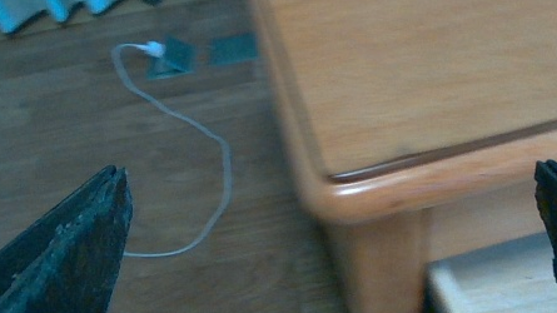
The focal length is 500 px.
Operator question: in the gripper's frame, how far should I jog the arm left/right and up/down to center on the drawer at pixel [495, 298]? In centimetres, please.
13.2cm to the right, then 20.7cm down
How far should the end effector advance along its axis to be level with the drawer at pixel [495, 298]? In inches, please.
5.1in
